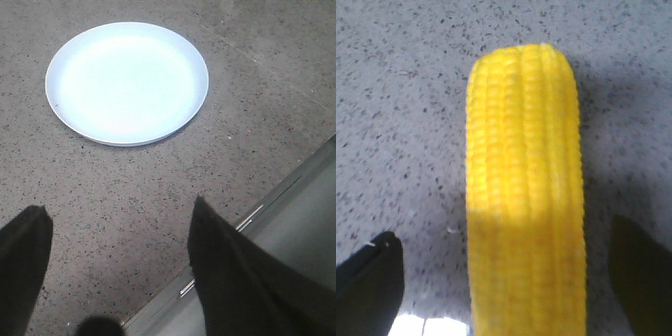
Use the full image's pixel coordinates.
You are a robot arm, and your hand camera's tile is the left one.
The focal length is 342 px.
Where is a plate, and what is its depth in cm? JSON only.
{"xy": [126, 82], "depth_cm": 40.5}
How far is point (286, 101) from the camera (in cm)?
38.5
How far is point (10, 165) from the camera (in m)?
0.356
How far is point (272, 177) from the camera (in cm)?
33.6
